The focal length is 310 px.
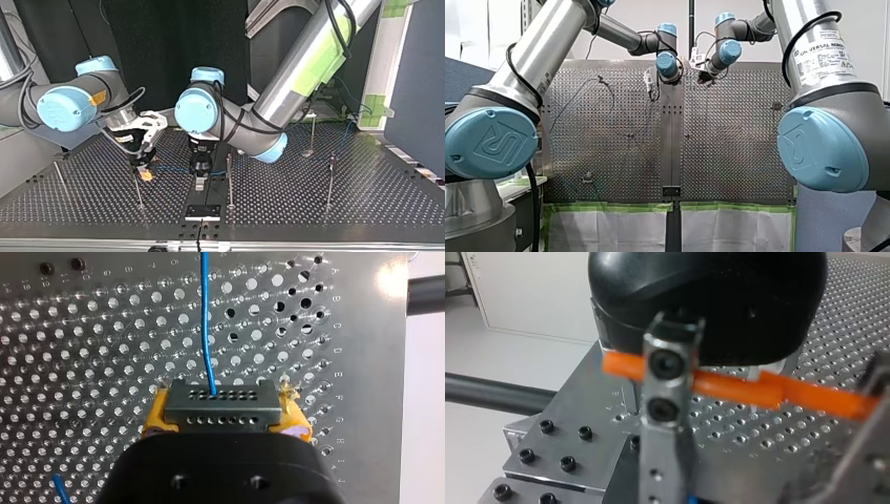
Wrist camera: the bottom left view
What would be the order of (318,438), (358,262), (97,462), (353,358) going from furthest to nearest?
(97,462)
(318,438)
(353,358)
(358,262)

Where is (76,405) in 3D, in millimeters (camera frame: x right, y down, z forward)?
(-144, 24, 313)

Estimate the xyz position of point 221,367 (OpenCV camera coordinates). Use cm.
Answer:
(0.0, -1.2, 27.4)

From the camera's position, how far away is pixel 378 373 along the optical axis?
25.2 cm

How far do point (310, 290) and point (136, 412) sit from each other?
18.9cm

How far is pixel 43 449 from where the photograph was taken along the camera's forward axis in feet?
1.115

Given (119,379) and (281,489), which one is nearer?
(281,489)

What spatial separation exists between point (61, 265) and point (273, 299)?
184mm

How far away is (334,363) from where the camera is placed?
256 millimetres

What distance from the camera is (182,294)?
26.1 centimetres

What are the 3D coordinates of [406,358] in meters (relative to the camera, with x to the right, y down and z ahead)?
(0.160, -0.020, 0.273)

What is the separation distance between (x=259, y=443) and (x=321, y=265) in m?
0.195

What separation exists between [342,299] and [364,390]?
0.250 feet

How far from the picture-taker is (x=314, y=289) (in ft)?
0.794

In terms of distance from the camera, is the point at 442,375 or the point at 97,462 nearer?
the point at 442,375

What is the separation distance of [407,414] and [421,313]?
89mm

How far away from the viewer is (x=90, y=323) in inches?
11.15

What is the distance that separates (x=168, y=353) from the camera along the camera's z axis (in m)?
0.279

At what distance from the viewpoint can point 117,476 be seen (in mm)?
75

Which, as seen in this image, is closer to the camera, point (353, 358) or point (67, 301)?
point (353, 358)

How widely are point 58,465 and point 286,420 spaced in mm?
307

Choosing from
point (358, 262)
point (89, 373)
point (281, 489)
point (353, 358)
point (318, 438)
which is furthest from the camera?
point (89, 373)

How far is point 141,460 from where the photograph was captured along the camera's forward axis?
3.09 inches
